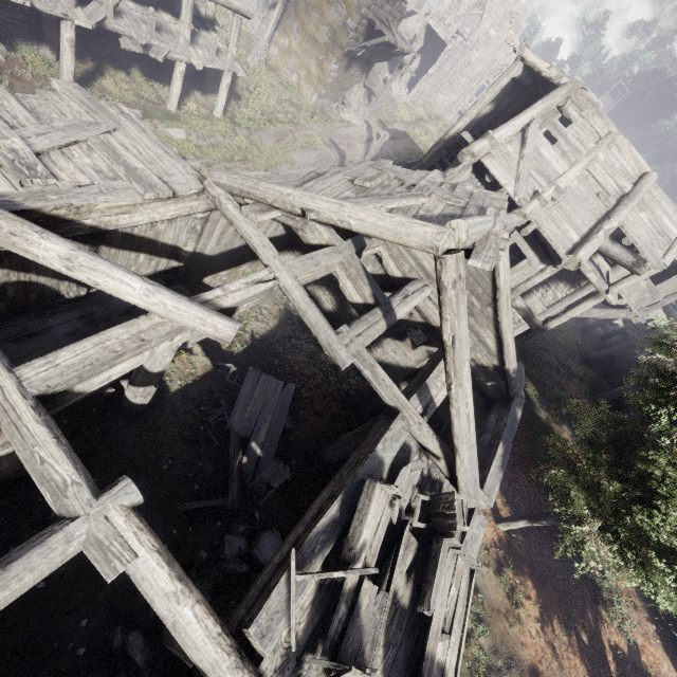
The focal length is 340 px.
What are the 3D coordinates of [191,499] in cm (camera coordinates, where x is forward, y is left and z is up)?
(784, 339, -373)

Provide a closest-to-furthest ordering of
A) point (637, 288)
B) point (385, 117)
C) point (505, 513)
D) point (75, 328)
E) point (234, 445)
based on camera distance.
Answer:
point (75, 328), point (234, 445), point (505, 513), point (637, 288), point (385, 117)

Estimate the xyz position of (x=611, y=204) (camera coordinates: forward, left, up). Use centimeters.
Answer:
(1191, -962, 471)

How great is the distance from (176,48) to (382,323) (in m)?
15.4

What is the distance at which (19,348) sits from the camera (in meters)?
6.43

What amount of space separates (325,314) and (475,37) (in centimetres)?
4196

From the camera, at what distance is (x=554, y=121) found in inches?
483

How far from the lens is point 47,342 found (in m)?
6.73

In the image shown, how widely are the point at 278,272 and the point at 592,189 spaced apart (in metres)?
12.0

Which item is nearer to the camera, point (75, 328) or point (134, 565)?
point (134, 565)

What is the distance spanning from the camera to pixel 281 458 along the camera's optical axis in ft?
31.1

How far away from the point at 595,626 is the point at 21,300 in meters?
16.8

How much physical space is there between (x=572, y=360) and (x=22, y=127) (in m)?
26.0

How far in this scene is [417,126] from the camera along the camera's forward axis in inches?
1387

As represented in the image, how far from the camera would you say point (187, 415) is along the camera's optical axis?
29.6ft

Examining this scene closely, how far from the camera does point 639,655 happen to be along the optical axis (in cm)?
1029

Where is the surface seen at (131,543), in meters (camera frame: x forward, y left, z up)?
(3.68, 2.25, -2.23)

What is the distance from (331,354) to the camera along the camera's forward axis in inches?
277

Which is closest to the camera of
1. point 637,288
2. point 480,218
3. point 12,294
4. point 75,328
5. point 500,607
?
point 480,218

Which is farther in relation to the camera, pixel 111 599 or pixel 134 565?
pixel 111 599

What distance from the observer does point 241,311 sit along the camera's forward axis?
662cm

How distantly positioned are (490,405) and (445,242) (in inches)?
302
